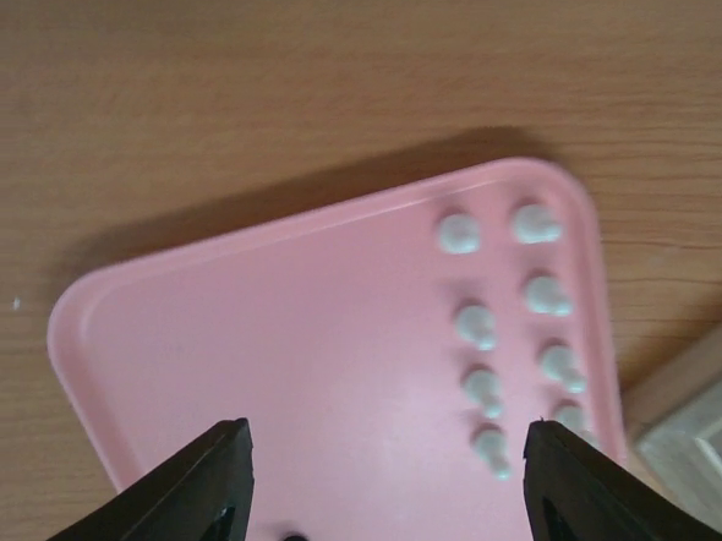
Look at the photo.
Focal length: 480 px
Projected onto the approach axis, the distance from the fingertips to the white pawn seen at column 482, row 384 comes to 100 mm.
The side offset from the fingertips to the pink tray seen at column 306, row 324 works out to 35 mm left.
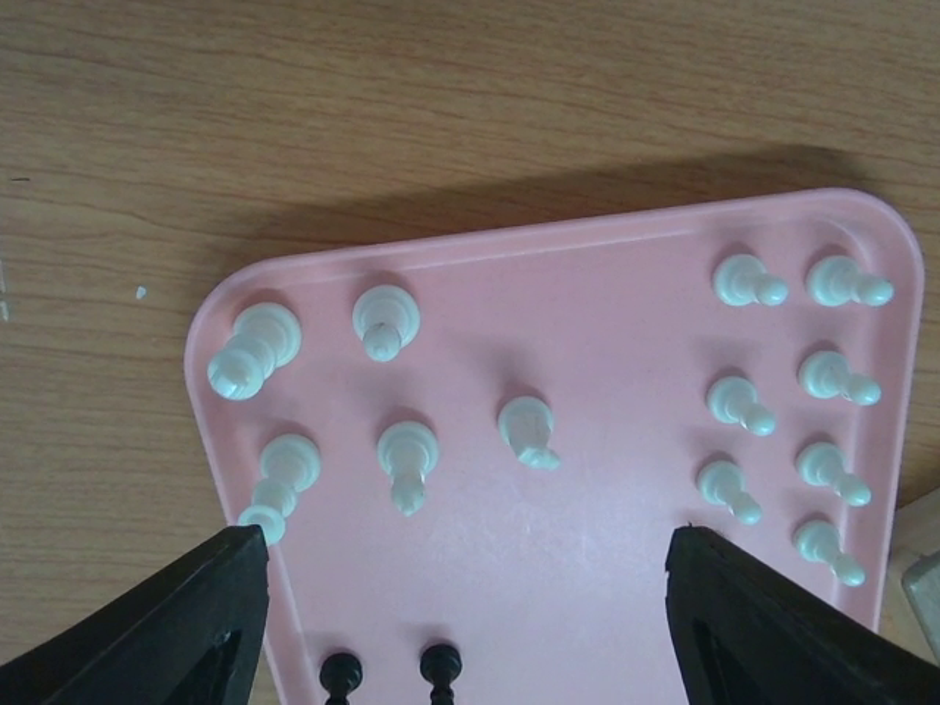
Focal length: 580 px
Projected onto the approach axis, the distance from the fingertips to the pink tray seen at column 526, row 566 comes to 84 mm.
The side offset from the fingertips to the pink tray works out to 21 mm right.
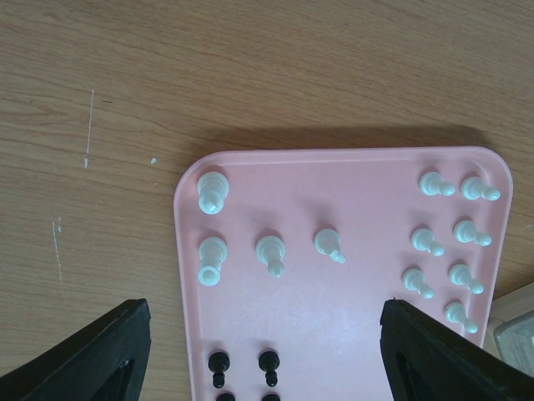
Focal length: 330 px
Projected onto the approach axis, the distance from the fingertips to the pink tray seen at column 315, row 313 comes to 111 mm.
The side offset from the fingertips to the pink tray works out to 37 mm right.
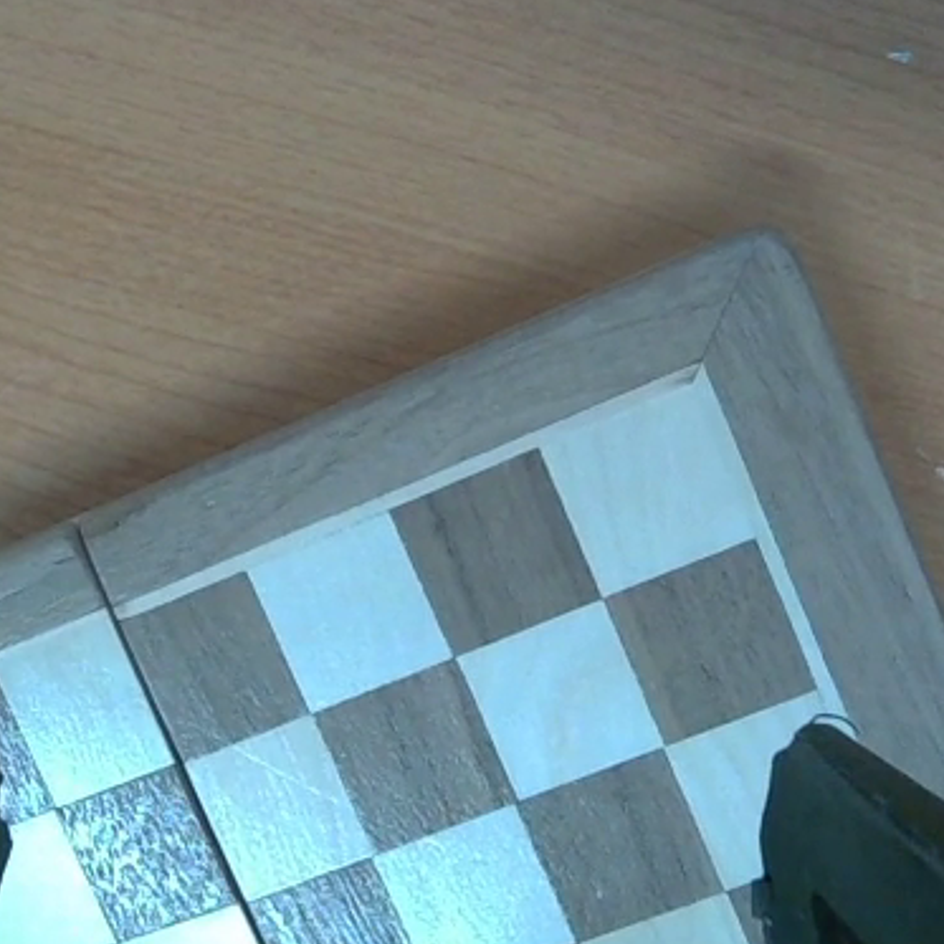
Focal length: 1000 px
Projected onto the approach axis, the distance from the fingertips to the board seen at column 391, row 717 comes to 75 mm.
